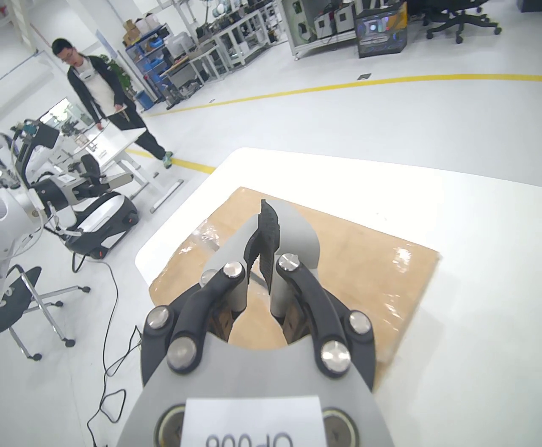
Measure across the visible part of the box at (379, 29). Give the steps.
Actual size ≈ 49.8 cm
Edge pixels: (356, 33), (406, 26)
Size in pixels = √((406 − 356)² + (33 − 26)²) = 50 px
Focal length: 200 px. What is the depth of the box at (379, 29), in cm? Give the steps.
Depth = focal length × actual size ÷ size in pixels = 200 × 49.8 ÷ 50 = 199.2 cm
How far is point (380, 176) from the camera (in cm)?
45.6
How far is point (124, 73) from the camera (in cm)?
469.7
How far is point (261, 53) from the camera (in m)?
4.373
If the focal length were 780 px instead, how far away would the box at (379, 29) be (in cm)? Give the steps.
Depth = focal length × actual size ÷ size in pixels = 780 × 49.8 ÷ 50 = 776.9 cm
